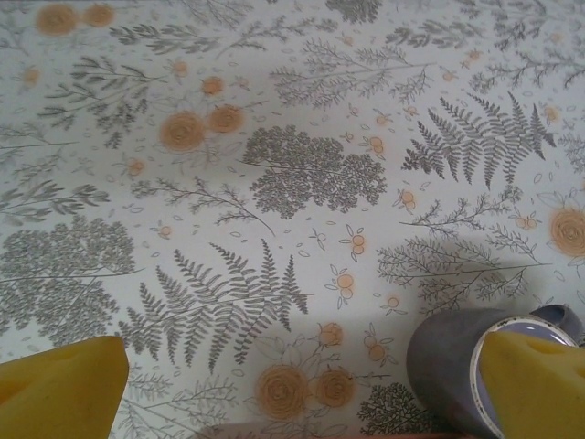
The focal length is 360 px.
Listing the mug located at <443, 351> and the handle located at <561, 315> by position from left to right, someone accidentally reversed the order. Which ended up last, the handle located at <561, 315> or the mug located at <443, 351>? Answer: the mug
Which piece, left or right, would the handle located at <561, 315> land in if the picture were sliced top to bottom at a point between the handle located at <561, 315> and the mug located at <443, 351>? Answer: right
